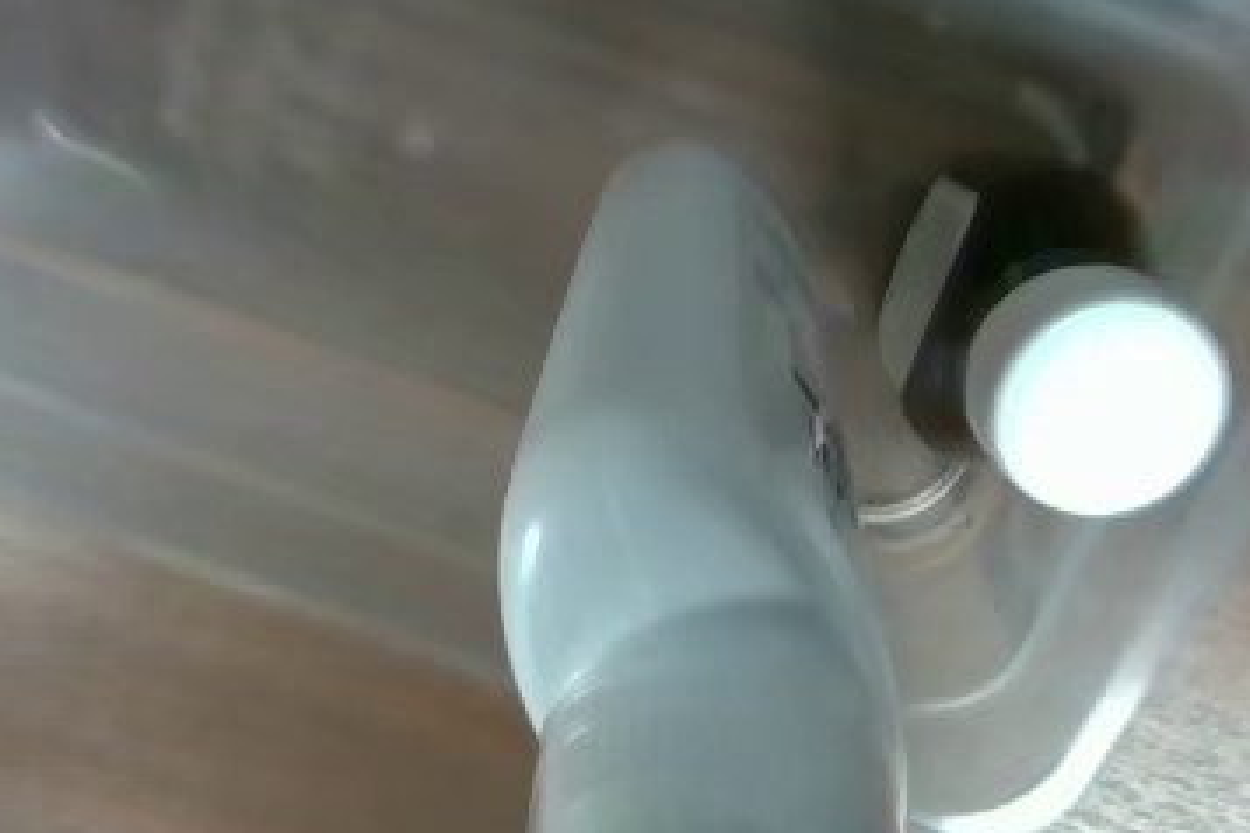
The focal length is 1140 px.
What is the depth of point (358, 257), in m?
0.27
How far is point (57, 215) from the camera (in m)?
0.28
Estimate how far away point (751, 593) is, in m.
0.10
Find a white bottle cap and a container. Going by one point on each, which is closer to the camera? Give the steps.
White bottle cap: at (1097, 365), depth ≈ 14.0 cm
Container: at (103, 190), depth ≈ 27.1 cm
Comparison: 14.0 < 27.1
Closer: white bottle cap
